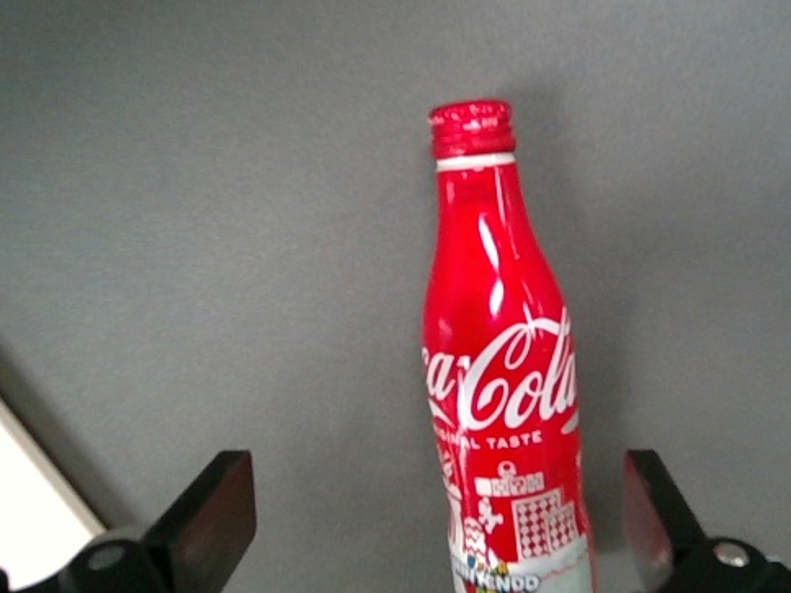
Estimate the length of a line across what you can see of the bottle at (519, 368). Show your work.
Real size ≈ 4.6 cm
Edge pixels: (428, 379), (574, 363)
Size in pixels = √((574 - 428)² + (379 - 363)²) = 147 px
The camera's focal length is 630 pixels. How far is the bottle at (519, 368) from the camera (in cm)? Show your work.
Distance from the camera = focal length × real size / size in pixels = 630 × 4.6 / 147 = 19.7 cm
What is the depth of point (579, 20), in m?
0.226
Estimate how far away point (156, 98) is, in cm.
24.2
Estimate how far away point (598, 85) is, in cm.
22.9
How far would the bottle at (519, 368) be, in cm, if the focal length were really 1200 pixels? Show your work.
Distance from the camera = focal length × real size / size in pixels = 1200 × 4.6 / 147 = 37.6 cm
